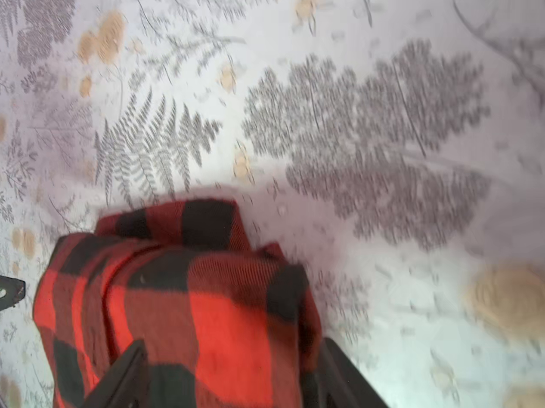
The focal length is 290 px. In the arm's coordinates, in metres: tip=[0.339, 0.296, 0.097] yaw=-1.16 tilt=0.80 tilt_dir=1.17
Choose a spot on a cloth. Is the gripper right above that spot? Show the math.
Cloth: at (166, 280)
Going straight down, the gripper lands at: (262, 334)
Gap right in the image ≈ -0.048 m
Gap up in the image ≈ 0.014 m
Image right, in the arm's axes = (cos(yaw), sin(yaw)) = (cos(-1.16), sin(-1.16)) = (0.399, -0.917)
Image up, in the arm's axes = (-sin(yaw), cos(yaw)) = (0.917, 0.399)
Move = gap right * image right + gap up * image up = -0.048 * (0.399, -0.917) + 0.014 * (0.917, 0.399) = (-0.006, 0.050) m
Target = tip + move = (0.339, 0.296) + (-0.006, 0.050) = (0.333, 0.346) m
Distance to move = sqrt((-0.006)^2 + 0.050^2) = 0.050 m
Lined up (within 0.02 m)? 0.050 >= 0.02, so no
